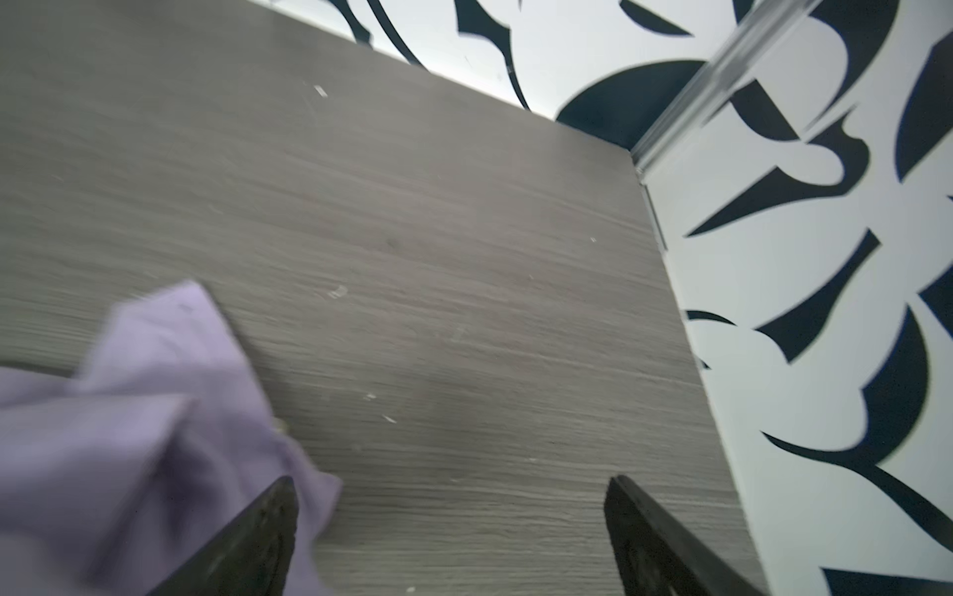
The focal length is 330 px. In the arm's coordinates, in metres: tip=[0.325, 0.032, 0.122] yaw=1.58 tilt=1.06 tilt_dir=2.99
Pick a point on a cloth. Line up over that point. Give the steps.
Cloth: at (144, 448)
Where the gripper would land: (398, 510)
Error right in the picture ~ -0.100 m
Error up in the picture ~ 0.015 m
Picture right, in the arm's axes = (cos(yaw), sin(yaw)) = (cos(1.58), sin(1.58)) = (-0.009, 1.000)
Picture up, in the arm's axes = (-sin(yaw), cos(yaw)) = (-1.000, -0.009)
Move = error right * picture right + error up * picture up = -0.100 * (-0.009, 1.000) + 0.015 * (-1.000, -0.009) = (-0.014, -0.100) m
New position = tip + move = (0.325, 0.032) + (-0.014, -0.100) = (0.311, -0.068) m
Distance to move = sqrt((-0.014)**2 + (-0.100)**2) = 0.101 m
Lined up before the move (within 0.02 m)? 0.101 >= 0.02, so no
